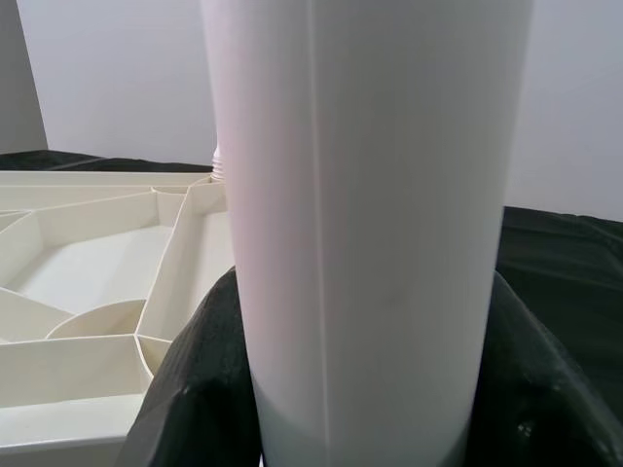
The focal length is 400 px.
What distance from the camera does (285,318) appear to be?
0.178 ft

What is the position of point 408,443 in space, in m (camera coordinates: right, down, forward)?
(0.014, 0.031, 0.056)

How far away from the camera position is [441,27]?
0.048 meters

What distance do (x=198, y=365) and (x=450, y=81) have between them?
5.2cm

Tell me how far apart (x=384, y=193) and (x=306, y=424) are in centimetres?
3.5

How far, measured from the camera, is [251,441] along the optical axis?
0.061 m

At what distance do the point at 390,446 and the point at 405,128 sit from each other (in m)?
0.044

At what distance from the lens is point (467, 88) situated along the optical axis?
2.03 inches

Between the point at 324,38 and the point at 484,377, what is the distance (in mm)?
52

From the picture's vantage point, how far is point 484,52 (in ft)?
0.166

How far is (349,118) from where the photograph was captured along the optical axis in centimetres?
5.0

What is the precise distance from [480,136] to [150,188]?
0.358 metres

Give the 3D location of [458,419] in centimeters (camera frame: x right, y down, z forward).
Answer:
(2.2, 2.9, 5.8)

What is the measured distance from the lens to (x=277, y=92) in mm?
51

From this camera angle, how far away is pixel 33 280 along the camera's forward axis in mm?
240

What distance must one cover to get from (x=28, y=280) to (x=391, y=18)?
0.894 ft

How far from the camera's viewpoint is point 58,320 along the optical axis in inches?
6.60

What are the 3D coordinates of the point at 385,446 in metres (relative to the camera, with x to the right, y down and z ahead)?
(0.010, 0.031, 0.055)
